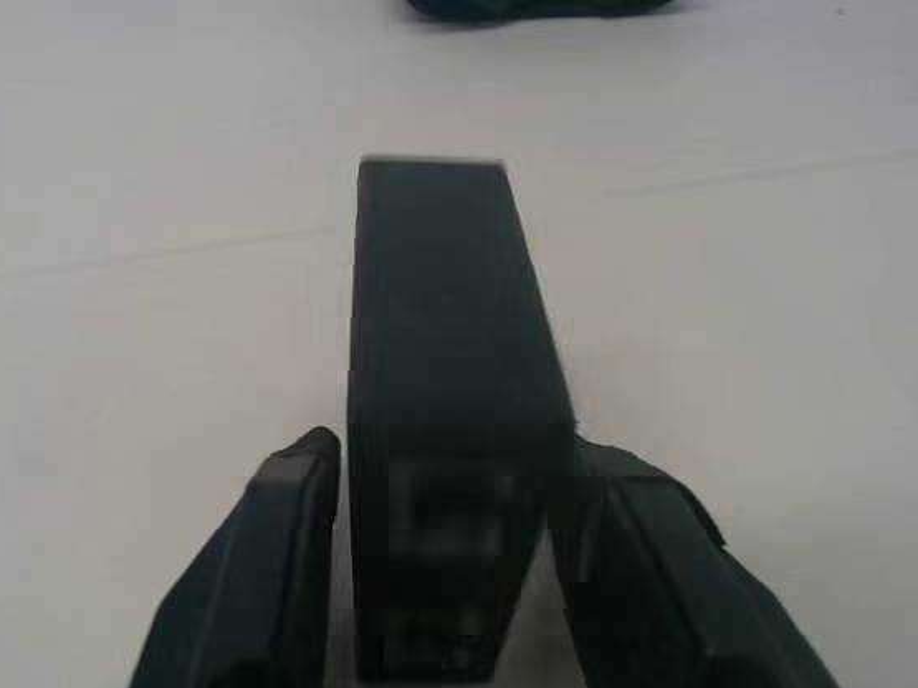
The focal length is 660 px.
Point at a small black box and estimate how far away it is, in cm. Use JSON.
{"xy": [460, 414], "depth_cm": 7.5}
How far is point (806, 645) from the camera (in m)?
0.06
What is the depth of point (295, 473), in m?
0.09
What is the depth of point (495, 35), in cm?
27.8
